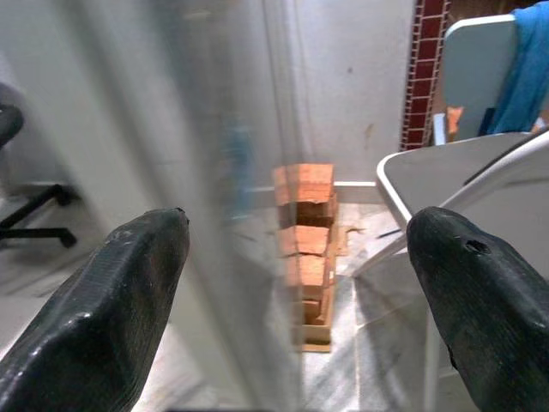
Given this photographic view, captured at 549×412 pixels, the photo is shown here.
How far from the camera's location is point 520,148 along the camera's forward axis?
31.0 centimetres

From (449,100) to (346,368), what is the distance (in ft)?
2.13

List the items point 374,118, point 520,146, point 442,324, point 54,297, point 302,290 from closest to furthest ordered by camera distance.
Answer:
point 54,297 < point 442,324 < point 520,146 < point 302,290 < point 374,118

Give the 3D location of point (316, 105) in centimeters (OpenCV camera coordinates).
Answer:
(11.8, -29.2, 100.2)

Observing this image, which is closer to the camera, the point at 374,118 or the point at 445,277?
the point at 445,277

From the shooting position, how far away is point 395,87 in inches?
37.03

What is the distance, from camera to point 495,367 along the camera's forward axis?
0.212 feet

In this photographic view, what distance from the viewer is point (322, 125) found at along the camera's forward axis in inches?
41.04

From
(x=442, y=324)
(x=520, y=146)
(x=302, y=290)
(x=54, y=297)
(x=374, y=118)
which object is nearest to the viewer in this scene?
(x=54, y=297)

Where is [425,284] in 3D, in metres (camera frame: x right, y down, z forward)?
(0.039, 0.020, 0.091)

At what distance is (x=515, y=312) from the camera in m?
0.06

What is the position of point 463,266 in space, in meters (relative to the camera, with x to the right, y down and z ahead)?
(0.040, 0.013, 0.074)

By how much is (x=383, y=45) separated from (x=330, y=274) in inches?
24.23

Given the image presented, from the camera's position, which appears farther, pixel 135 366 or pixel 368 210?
pixel 368 210

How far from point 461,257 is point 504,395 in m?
0.03

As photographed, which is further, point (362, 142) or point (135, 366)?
point (362, 142)

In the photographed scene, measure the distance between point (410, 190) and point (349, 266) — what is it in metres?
0.42

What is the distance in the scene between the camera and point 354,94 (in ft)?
3.18

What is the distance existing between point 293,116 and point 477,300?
1.00 m

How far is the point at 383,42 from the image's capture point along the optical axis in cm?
87.6

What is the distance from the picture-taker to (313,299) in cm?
80.5

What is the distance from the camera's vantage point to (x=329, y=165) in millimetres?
1070

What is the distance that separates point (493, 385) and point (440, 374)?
2.124 ft
